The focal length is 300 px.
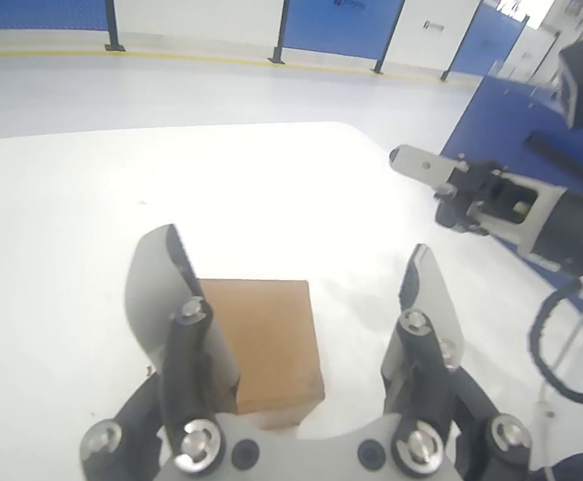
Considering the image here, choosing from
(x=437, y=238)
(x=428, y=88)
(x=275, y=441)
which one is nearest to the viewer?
(x=275, y=441)

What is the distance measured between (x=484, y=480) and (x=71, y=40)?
10.725ft

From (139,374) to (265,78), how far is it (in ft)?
9.599

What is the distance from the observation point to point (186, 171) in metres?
0.429

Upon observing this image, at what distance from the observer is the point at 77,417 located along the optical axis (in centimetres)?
20.4

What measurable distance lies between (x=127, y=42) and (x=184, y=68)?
1.651 ft

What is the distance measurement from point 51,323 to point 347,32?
142.56 inches

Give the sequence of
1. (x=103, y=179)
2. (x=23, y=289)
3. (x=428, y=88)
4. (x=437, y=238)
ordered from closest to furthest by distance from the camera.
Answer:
1. (x=23, y=289)
2. (x=103, y=179)
3. (x=437, y=238)
4. (x=428, y=88)

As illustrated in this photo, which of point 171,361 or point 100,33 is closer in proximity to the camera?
point 171,361

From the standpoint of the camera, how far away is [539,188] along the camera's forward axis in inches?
7.23

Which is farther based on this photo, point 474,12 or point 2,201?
point 474,12

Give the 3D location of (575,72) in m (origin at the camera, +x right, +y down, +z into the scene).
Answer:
(0.181, -0.108, 0.168)

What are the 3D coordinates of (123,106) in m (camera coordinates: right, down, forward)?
(-1.038, -0.825, 1.899)

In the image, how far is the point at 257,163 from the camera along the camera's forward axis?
48.3 cm

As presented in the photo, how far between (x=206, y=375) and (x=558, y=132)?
1.929 ft

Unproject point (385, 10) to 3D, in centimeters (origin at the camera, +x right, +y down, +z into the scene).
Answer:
(95.9, -237.9, 298.5)

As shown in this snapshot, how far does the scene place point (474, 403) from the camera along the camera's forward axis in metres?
0.075

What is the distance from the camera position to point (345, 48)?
10.268ft

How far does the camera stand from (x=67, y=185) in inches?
14.25

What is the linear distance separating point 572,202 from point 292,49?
10.993 ft

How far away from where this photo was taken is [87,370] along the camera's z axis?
0.746ft

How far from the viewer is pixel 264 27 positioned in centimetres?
270.7
